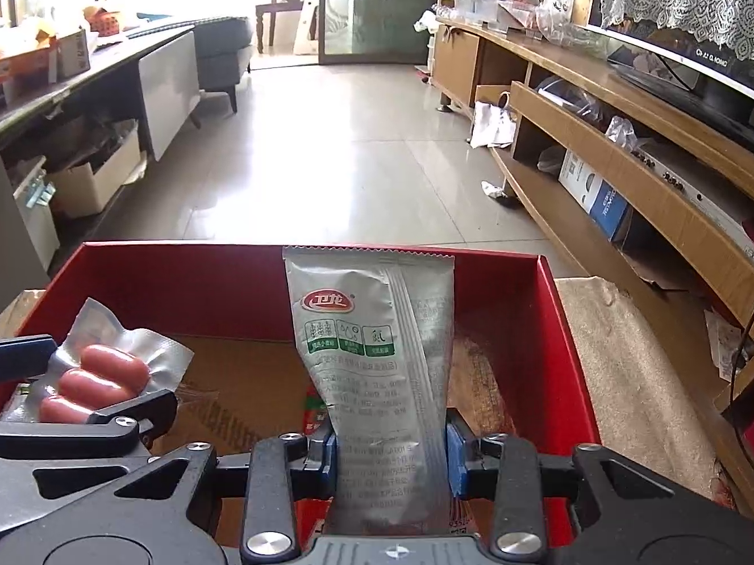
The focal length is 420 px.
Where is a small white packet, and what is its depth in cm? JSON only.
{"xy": [374, 315], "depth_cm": 13.2}
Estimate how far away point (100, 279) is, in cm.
22.0
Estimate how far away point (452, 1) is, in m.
1.538
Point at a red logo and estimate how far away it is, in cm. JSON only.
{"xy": [323, 300], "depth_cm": 13.1}
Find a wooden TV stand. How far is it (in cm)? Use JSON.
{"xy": [471, 56], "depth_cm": 107.8}
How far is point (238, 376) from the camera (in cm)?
23.2
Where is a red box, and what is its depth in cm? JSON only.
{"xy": [206, 289], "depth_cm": 22.9}
